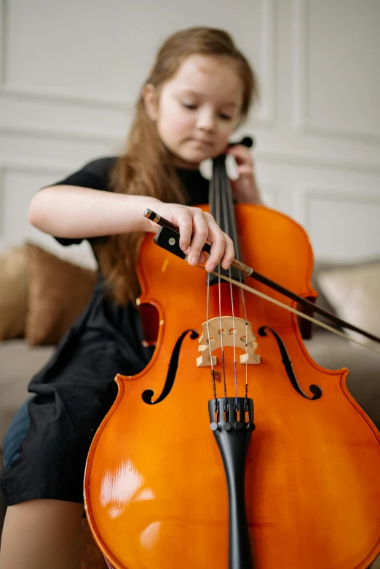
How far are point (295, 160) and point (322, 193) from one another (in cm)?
19

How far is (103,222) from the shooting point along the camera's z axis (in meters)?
0.65

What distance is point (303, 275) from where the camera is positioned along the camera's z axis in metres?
0.70

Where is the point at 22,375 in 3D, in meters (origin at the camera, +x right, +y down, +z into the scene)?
(-0.34, 0.18, 0.91)

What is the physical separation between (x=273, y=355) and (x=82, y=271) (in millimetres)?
850

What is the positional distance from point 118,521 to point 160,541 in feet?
0.13

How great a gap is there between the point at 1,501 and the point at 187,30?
889 mm

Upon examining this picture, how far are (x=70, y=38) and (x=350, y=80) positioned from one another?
4.07 ft

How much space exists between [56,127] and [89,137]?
0.13 m

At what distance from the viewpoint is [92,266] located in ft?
4.36

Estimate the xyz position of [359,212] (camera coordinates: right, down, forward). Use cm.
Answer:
(78, -33, 205)

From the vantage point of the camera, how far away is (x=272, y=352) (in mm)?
529

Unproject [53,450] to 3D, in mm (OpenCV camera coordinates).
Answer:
(-148, 181, 487)

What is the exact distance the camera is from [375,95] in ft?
6.89

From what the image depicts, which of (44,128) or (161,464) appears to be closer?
(161,464)

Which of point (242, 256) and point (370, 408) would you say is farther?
point (370, 408)

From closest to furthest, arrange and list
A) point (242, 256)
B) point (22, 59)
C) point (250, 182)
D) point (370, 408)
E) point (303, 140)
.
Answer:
point (242, 256), point (370, 408), point (250, 182), point (22, 59), point (303, 140)

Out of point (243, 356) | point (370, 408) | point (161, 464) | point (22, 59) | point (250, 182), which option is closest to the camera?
point (161, 464)

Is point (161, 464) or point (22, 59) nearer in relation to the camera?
point (161, 464)

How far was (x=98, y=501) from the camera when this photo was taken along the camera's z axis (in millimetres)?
385

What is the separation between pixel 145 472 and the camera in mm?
390

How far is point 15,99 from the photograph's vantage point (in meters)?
1.67

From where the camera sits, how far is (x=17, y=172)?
167 centimetres
